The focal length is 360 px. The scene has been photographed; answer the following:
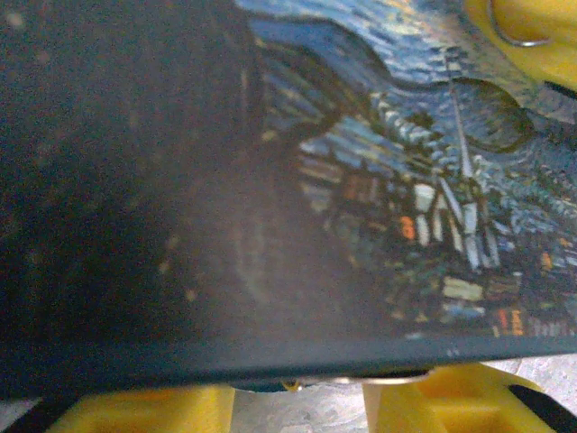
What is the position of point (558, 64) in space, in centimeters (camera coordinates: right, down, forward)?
(4.4, -2.5, 5.8)

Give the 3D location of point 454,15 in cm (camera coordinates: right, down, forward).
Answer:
(2.7, -3.4, 5.9)

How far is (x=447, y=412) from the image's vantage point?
57 millimetres

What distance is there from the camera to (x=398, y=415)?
0.203 feet

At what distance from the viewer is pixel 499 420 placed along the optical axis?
5.7 cm

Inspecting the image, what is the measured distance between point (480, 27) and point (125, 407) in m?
0.09

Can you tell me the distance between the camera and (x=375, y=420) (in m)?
0.08

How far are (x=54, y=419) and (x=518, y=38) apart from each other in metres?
0.09

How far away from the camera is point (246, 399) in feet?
0.33

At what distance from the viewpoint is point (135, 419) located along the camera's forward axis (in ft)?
0.19

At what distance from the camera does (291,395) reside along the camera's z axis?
10.9cm

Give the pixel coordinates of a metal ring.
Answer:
[518, 36]

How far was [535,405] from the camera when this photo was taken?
57 millimetres

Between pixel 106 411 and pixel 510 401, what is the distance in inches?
2.61
